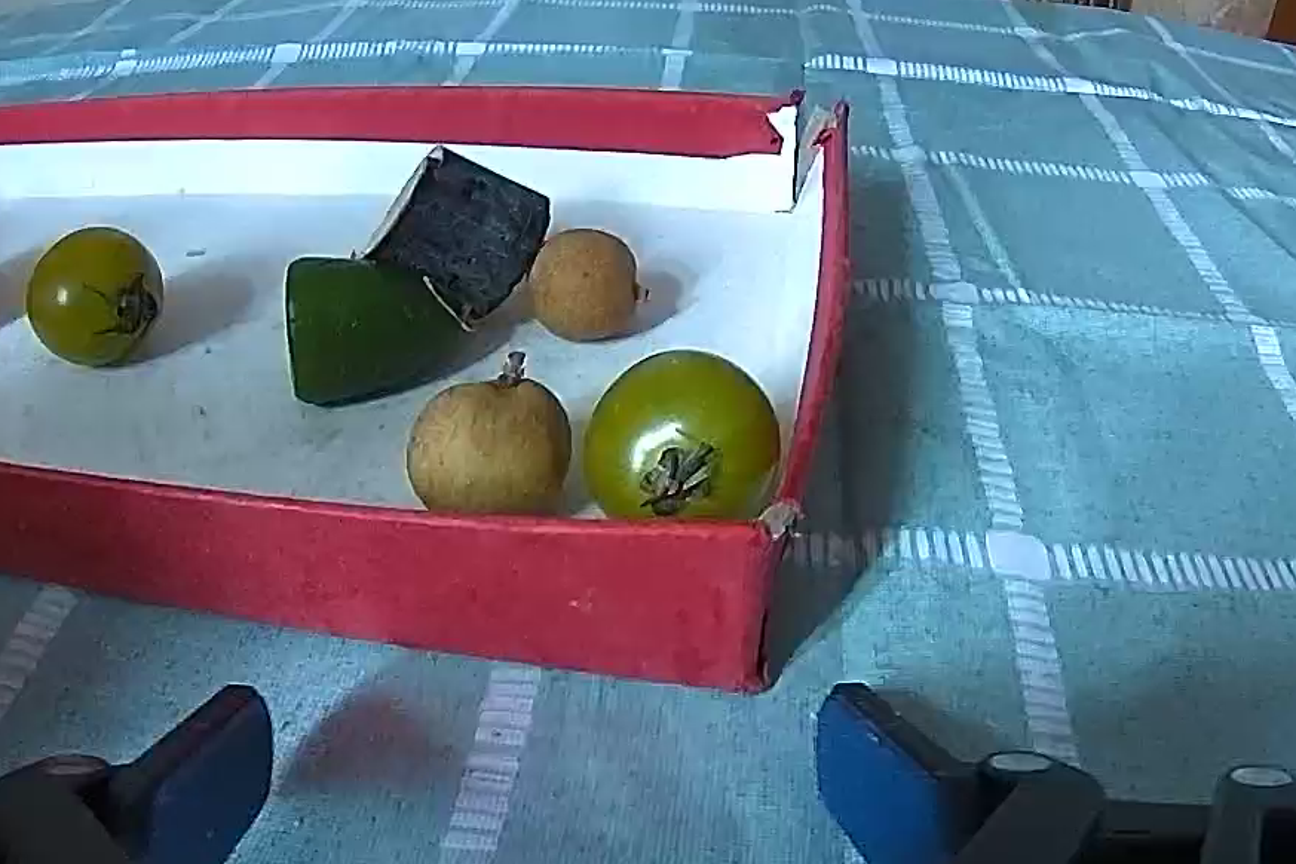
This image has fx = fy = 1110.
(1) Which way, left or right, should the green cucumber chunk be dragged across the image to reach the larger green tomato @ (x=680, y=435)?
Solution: right
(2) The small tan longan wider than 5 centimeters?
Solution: nope
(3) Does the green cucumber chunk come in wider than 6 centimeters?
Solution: nope
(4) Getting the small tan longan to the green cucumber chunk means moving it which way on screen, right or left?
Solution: left
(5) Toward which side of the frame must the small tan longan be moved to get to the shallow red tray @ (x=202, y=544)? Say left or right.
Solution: left
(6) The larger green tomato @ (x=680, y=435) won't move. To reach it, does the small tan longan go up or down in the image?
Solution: down
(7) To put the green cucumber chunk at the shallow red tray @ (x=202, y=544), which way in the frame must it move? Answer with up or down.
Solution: down
